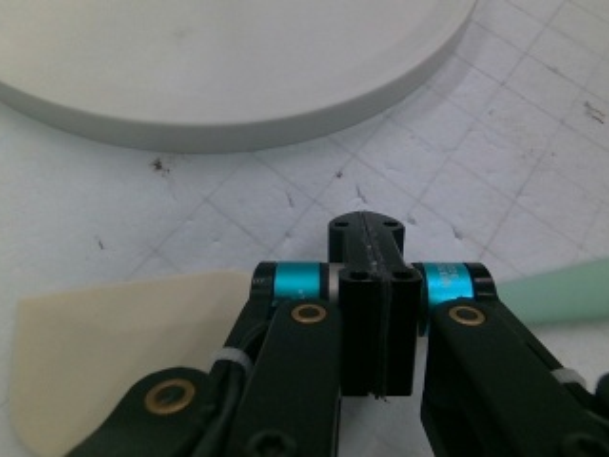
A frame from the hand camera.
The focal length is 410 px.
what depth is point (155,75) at Around 0.119 metres
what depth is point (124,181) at Around 0.117 metres
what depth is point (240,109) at Around 0.116 metres
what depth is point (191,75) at Around 0.120 metres
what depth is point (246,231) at Around 0.114 metres
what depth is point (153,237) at Around 0.112 metres
